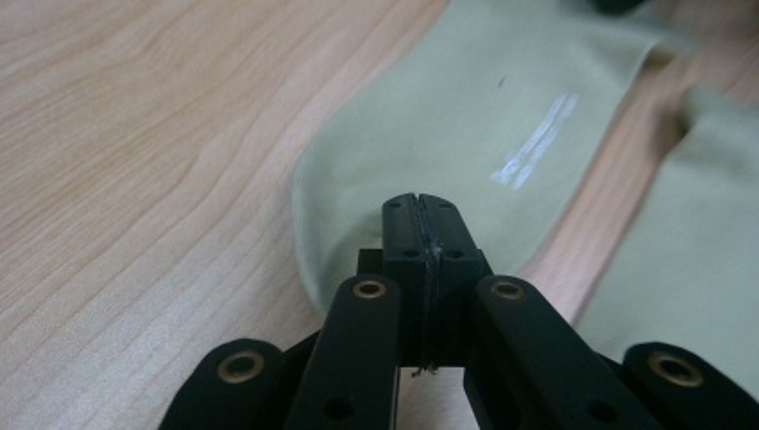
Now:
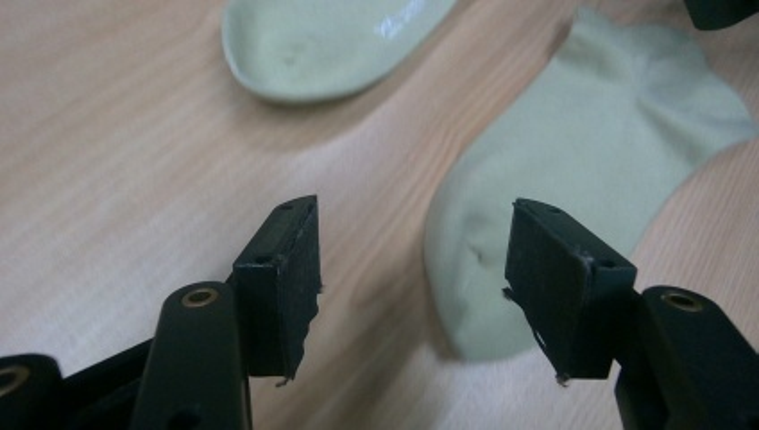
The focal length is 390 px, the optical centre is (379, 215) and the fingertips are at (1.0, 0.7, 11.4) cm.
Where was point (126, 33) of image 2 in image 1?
[92, 193]
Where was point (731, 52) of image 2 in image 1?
out of view
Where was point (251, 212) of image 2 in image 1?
out of view
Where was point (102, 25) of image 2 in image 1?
[62, 186]
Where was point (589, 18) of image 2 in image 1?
[715, 106]
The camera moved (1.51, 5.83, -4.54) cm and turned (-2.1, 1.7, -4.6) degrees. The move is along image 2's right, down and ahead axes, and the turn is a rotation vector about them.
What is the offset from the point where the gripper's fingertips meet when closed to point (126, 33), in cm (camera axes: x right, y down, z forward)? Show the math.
Same point in image 1: (92, 193)
Lens distortion: small
Without the rotation = (92, 193) rotated by (2.1, -1.7, 4.6) degrees = (76, 154)
Disparity in y = 154 - 33 = 121 px
Pixels from centre = 154 - 215 = -61 px
Depth = (focal length × move down - pixels from centre × move ahead) / disparity = (390 × 5.83 - (-61) × (-4.54)) / 121 = (2273.7 - 276.94) / 121 = 1996.76 / 121 = 16.5 cm
Right of the camera ≈ -10.9 cm
Down from the camera ≈ -7.8 cm
Offset = (right, down, depth) - fingertips = (-10.9, -7.8, 16.5) - (1.0, 0.7, 11.4) = (-11.9, -8.5, 5.1) cm
Would the fingertips close on that exact spot? no
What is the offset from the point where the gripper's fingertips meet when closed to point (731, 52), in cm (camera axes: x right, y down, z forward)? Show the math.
Same point in image 1: out of view, so can't triangulate
Depth ≈ 20.4 cm
Right of the camera = (x - centre x) × depth / focal length = (731 - 379) × 20.4 / 390 = 18.4 cm
Down from the camera = (y - centre y) × depth / focal length = (52 - 215) × 20.4 / 390 = -8.5 cm
Offset = (right, down, depth) - fingertips = (18.4, -8.5, 20.4) - (1.0, 0.7, 11.4) = (17.4, -9.2, 9.0) cm
Would the fingertips close on that exact spot? no
